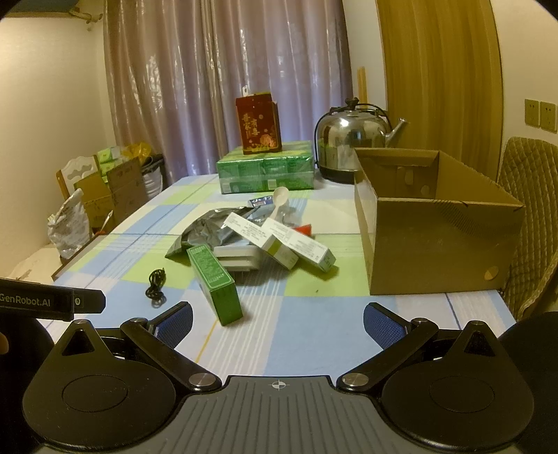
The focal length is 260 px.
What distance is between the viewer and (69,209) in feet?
3.288

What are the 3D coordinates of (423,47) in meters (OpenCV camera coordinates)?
(0.484, -0.646, 0.586)

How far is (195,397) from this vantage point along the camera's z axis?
0.049 metres

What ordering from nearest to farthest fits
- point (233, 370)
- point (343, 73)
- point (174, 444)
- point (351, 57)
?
1. point (174, 444)
2. point (233, 370)
3. point (351, 57)
4. point (343, 73)

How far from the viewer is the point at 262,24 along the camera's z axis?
1260 mm

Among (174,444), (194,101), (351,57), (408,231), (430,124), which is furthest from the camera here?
(194,101)

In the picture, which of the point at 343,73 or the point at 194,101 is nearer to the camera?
the point at 343,73

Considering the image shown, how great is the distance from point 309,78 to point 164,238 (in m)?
1.421

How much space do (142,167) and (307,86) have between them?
1.198m

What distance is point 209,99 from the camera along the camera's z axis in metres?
1.508

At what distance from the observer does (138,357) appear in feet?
0.221

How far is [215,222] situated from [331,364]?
329 millimetres

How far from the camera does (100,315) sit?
322 millimetres

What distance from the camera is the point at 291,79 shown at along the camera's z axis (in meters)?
1.432

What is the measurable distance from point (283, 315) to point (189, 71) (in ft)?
5.822

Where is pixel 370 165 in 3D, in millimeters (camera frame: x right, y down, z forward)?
(209, -171, 547)

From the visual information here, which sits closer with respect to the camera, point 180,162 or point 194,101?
point 194,101

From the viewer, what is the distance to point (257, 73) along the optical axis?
56.68 inches

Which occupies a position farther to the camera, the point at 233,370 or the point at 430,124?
the point at 430,124

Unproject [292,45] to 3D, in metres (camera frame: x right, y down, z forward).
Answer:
(0.096, -1.238, 1.309)

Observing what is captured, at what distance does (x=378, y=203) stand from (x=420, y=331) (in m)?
0.207

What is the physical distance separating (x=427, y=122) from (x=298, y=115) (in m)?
0.991

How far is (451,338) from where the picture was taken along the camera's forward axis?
70 millimetres
